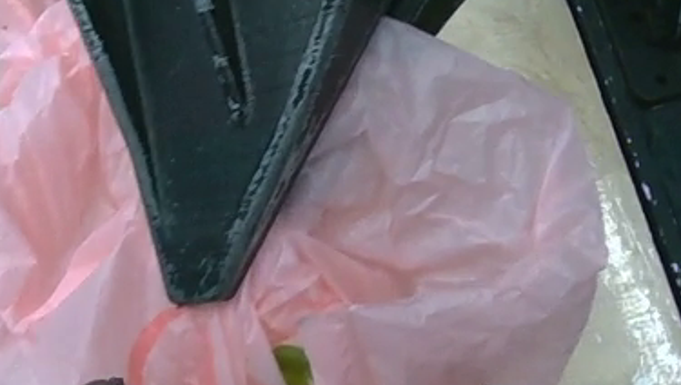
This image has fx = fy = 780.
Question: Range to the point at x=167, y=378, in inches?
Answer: The point at x=167, y=378 sits about 5.7 inches away.

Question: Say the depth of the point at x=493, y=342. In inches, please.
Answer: Maybe 5.3 inches.

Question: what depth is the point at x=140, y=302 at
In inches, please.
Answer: Roughly 5.9 inches.

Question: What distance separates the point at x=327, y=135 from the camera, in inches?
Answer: Roughly 5.4 inches from the viewpoint.

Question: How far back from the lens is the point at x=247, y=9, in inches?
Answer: Approximately 5.2 inches.

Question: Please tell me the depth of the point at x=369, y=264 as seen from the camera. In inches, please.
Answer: 5.5 inches or so.

